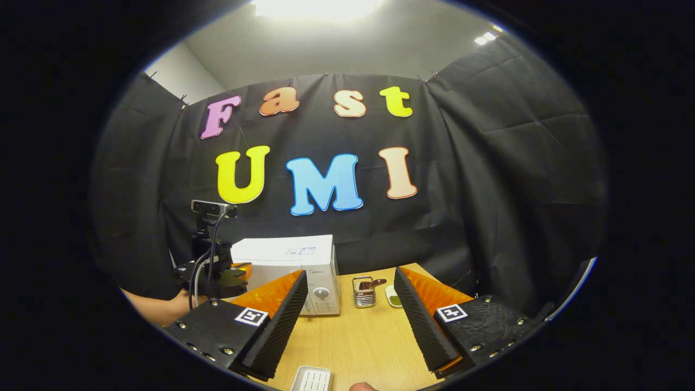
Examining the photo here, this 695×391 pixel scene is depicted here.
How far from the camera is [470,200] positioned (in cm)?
73.4

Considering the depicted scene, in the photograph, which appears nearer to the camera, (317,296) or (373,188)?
(317,296)

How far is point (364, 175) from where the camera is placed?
2.730ft

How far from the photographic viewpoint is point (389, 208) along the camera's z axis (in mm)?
833

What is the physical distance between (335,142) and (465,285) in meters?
1.183

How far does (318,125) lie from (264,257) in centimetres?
74.1

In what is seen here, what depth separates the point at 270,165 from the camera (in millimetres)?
775

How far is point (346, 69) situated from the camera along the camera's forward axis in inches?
35.57

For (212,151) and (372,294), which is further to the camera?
(212,151)

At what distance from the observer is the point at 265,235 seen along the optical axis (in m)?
0.752

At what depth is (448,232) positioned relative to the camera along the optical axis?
0.828m

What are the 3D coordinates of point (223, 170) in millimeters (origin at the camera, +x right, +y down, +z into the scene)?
(-657, -169, 728)

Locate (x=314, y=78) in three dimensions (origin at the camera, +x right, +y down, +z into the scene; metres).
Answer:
(-0.221, -0.869, 0.837)

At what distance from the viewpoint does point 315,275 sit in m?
0.415

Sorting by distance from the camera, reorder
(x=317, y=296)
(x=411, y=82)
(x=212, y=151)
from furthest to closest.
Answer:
1. (x=411, y=82)
2. (x=212, y=151)
3. (x=317, y=296)

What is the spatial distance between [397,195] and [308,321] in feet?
2.390

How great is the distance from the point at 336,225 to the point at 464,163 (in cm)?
75.2

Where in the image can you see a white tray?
(312,379)
